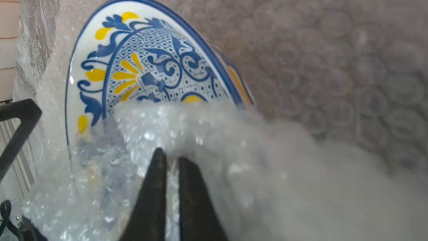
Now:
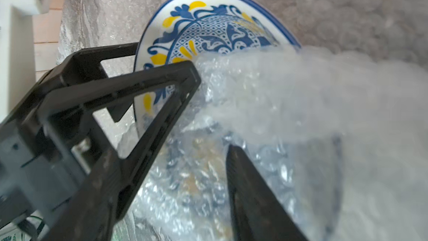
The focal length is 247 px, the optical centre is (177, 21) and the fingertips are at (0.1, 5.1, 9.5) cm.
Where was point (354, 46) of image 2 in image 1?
[314, 76]
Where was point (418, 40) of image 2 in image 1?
[389, 79]
